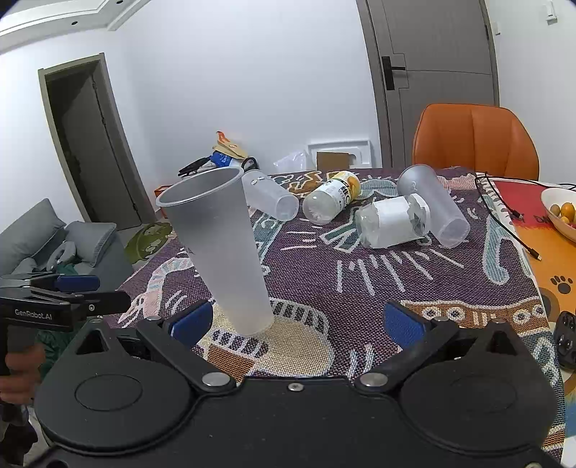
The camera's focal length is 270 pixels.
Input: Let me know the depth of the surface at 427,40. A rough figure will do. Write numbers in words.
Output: One hundred seventeen centimetres.
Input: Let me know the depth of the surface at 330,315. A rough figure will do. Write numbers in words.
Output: Thirty centimetres.
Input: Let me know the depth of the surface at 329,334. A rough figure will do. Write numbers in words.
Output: Twenty-eight centimetres.
